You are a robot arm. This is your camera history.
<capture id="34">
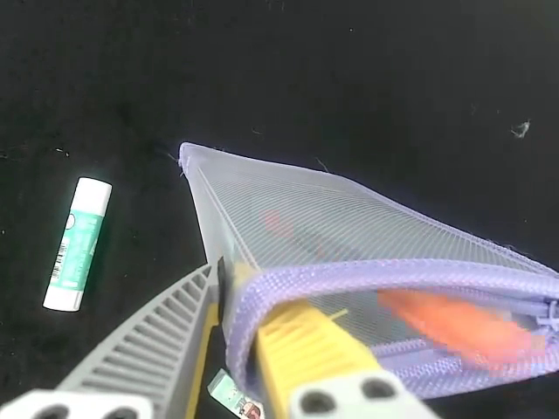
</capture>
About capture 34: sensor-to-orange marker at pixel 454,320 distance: 13.0 cm
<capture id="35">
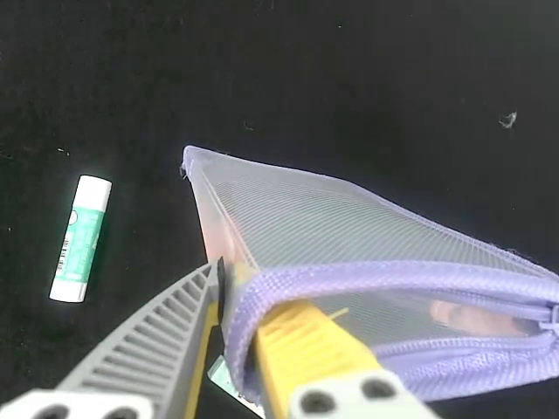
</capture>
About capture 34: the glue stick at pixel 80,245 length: 8.3 cm
